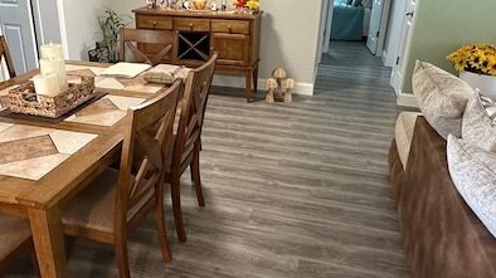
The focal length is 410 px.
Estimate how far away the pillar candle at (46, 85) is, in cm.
175.6
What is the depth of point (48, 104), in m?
1.76
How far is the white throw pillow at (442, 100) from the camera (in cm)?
175.5
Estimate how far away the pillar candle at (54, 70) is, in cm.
179.2
